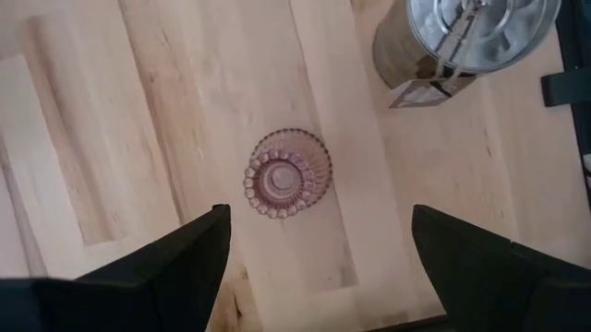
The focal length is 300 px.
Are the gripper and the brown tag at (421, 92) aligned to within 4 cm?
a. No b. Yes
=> a
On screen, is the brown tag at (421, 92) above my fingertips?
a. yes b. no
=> a
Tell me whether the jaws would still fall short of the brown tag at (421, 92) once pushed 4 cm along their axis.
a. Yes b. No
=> a
